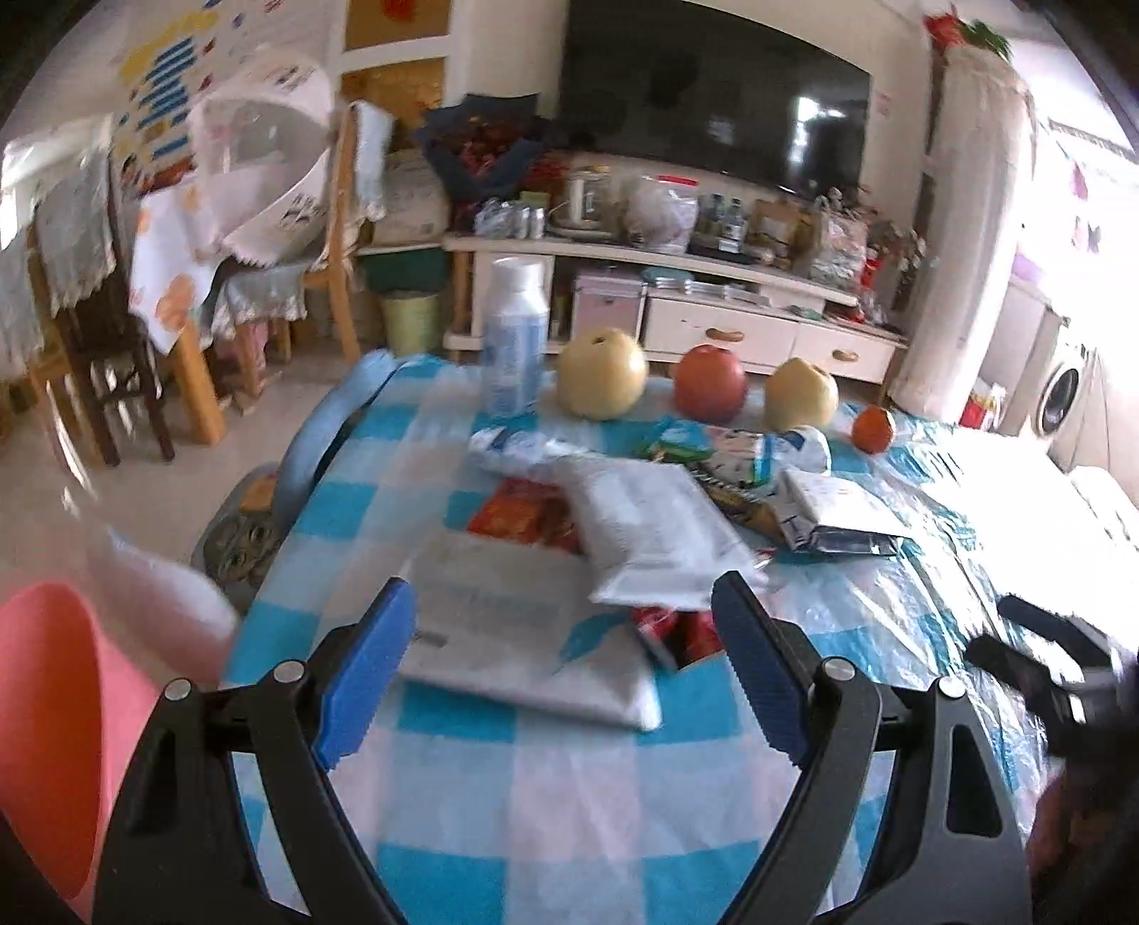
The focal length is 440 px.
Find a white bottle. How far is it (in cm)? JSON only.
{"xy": [516, 322], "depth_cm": 32.6}
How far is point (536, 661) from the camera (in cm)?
18.8
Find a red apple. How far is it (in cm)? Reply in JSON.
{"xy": [710, 380], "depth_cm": 37.8}
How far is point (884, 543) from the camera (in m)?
0.271
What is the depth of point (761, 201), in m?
1.305
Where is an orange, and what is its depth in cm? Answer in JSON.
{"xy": [872, 432], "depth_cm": 37.9}
